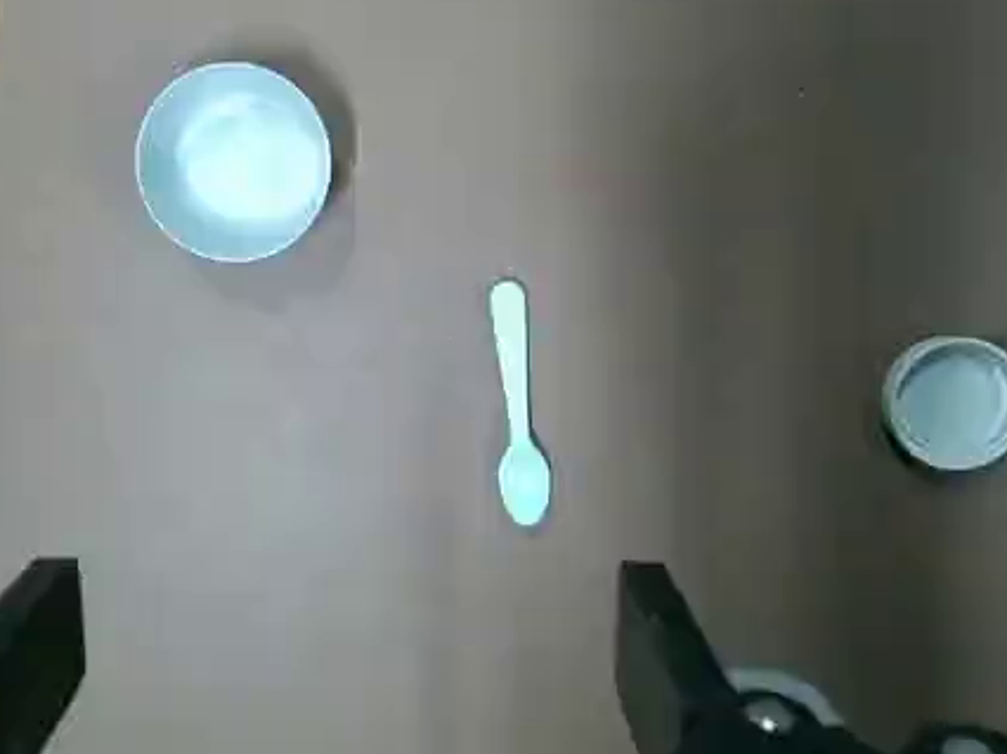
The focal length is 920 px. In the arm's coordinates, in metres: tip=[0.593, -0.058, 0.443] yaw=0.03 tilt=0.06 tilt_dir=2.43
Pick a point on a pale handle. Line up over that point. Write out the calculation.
Pale handle: at (507, 301)
Spot straight below the gripper: (431, 297)
Error right in the picture ≈ 0.048 m
Error up in the picture ≈ -0.001 m
Picture right, in the arm's axes = (cos(yaw), sin(yaw)) = (cos(0.03), sin(0.03)) = (1.000, 0.030)
Picture up, in the arm's axes = (-sin(yaw), cos(yaw)) = (-0.030, 1.000)
Move = error right × picture right + error up × picture up = 0.048 × (1.000, 0.030) + (-0.001) × (-0.030, 1.000) = (0.048, 0.000) m
Target = tip + move = (0.593, -0.058) + (0.048, 0.000) = (0.641, -0.058) m
Length of the move = √(0.048² + 0.000²) = 0.048 m
Already lined up (within 0.02 m)? 0.048 ≥ 0.02, so no
